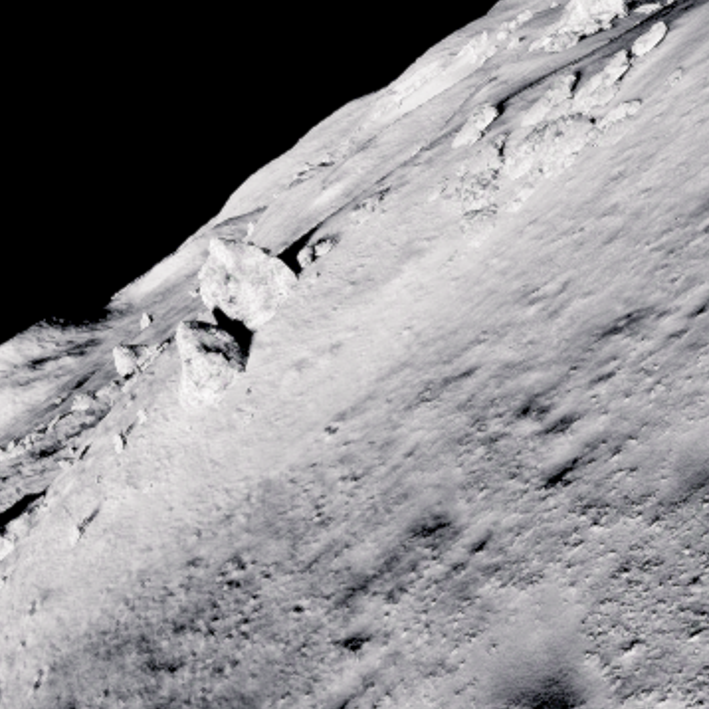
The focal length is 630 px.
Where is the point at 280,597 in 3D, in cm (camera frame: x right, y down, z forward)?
(-136, 458, 1174)

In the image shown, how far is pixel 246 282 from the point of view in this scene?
25.4 m

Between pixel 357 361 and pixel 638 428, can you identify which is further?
pixel 357 361

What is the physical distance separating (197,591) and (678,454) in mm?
12001

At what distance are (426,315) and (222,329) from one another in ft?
31.0

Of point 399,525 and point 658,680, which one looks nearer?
point 658,680

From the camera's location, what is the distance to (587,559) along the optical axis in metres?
6.06

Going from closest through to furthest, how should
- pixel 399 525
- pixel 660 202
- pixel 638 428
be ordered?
pixel 638 428 < pixel 399 525 < pixel 660 202

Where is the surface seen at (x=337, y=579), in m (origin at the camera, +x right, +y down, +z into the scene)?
(-0.26, 3.82, 10.49)

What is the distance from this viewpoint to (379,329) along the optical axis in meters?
18.6

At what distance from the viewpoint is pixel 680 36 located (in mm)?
16223

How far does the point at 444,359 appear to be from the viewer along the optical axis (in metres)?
14.0

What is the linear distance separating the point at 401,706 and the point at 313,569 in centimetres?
499

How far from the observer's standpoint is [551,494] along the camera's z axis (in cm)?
751

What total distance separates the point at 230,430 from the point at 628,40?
1716 centimetres

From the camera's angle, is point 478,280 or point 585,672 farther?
point 478,280

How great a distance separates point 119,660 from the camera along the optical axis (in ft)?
48.6

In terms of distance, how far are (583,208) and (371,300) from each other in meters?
8.10

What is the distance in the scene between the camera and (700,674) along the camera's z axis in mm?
4108

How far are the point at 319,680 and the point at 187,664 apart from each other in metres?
4.90

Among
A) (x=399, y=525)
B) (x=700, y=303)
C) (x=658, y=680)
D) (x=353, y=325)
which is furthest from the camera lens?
(x=353, y=325)

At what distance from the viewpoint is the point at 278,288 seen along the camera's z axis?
24.8 meters

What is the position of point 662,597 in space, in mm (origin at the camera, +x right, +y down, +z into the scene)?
(2626, 2066, 4916)
